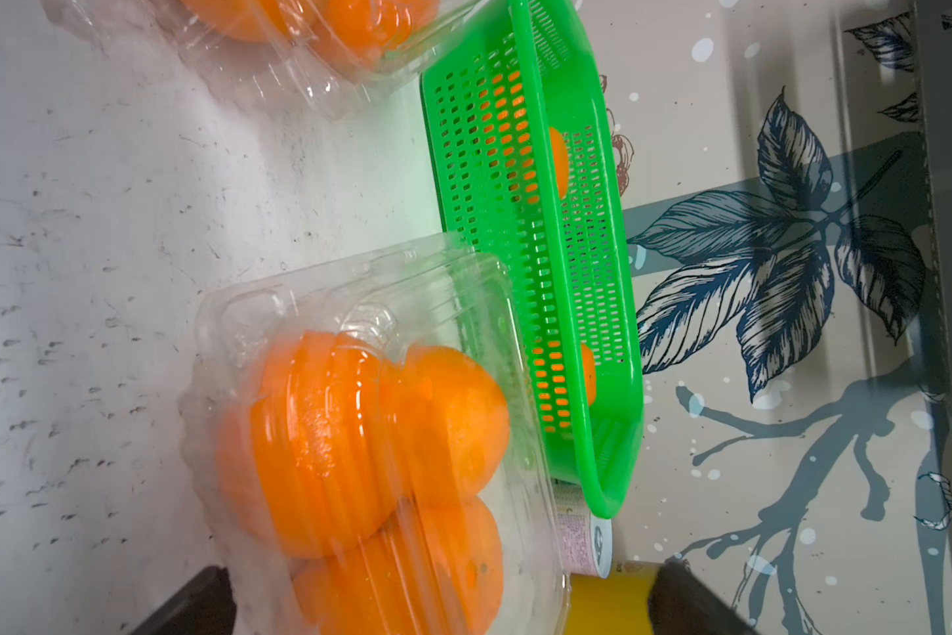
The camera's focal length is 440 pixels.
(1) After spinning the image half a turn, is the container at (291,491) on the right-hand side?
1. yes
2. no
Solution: 1
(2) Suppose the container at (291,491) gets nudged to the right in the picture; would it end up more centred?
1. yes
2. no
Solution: 1
